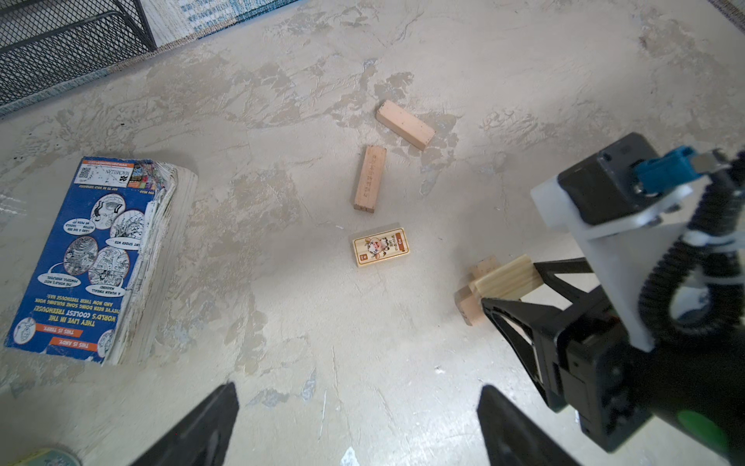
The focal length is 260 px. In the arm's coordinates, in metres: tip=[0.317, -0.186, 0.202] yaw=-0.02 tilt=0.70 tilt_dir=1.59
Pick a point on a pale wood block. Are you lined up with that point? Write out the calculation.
Pale wood block: at (394, 117)
Spot straight below the gripper: (360, 320)
Offset right in the picture ≈ 0.044 m
Offset up in the picture ≈ 0.227 m
Picture right, in the arm's axes = (cos(yaw), sin(yaw)) = (cos(-0.02), sin(-0.02)) = (1.000, -0.020)
Picture up, in the arm's axes = (-sin(yaw), cos(yaw)) = (0.020, 1.000)
Move = offset right * picture right + offset up * picture up = 0.044 * (1.000, -0.020) + 0.227 * (0.020, 1.000) = (0.049, 0.226) m
New position = tip + move = (0.317, -0.186) + (0.049, 0.226) = (0.366, 0.040) m
Distance to move = sqrt(0.049^2 + 0.226^2) = 0.231 m
Lined up (within 0.02 m)? 0.231 >= 0.02, so no
